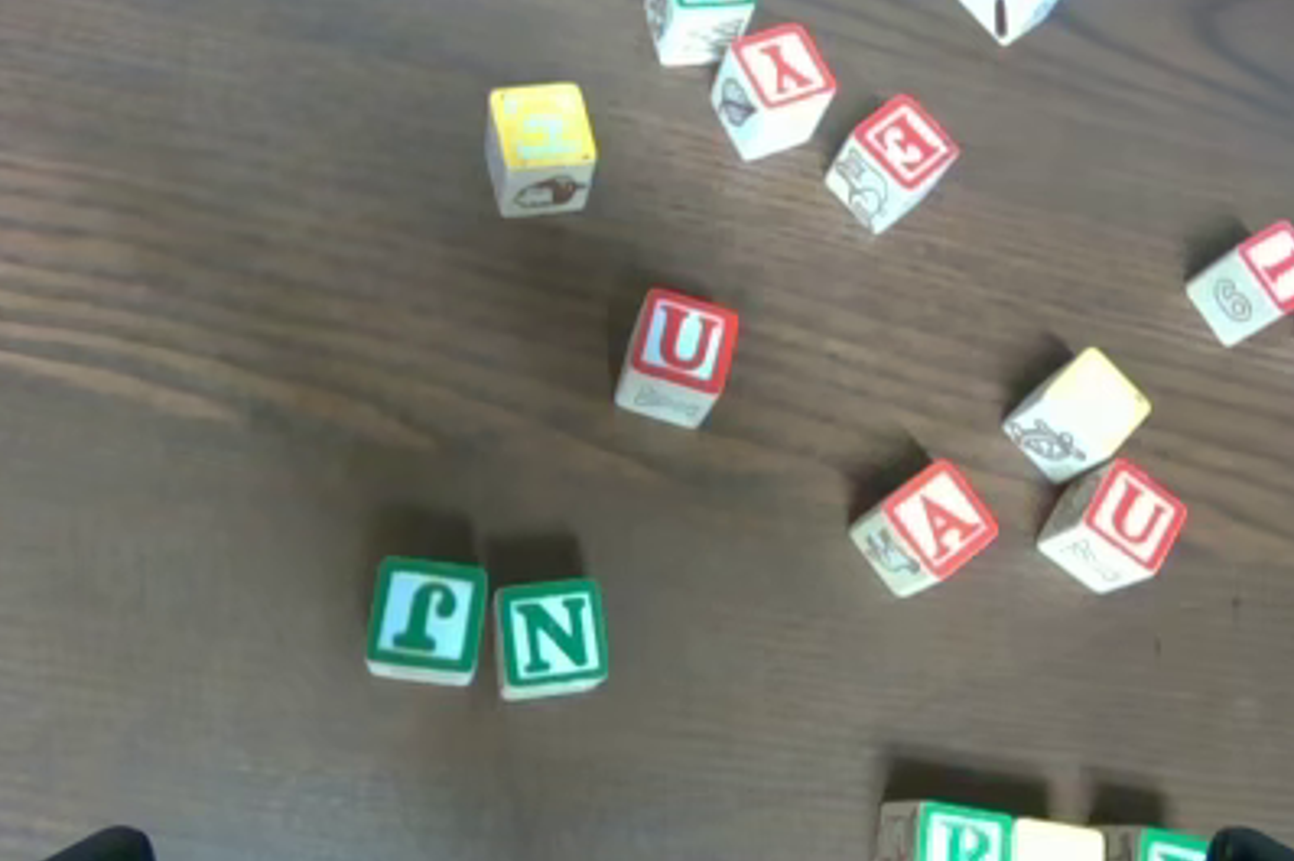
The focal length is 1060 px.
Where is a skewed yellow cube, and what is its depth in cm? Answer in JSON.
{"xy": [541, 138], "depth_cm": 34.1}
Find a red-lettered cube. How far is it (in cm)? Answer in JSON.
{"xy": [931, 527], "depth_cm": 33.1}
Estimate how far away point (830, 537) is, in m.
0.36
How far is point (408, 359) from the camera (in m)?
0.34
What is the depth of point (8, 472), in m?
0.31
